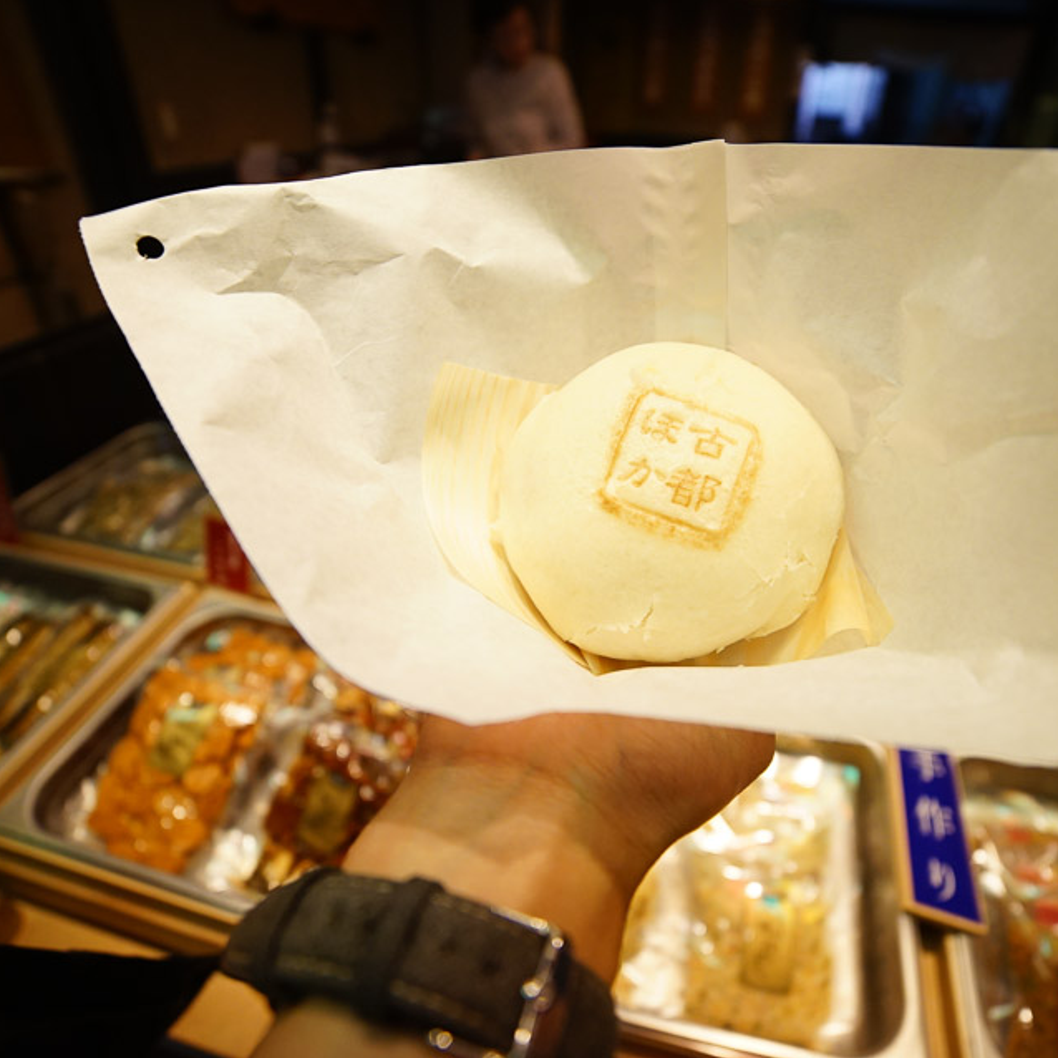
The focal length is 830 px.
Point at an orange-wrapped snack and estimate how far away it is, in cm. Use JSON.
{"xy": [193, 745], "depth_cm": 64.7}
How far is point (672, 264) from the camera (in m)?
0.467
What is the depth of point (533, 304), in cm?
46.5
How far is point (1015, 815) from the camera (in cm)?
66.3
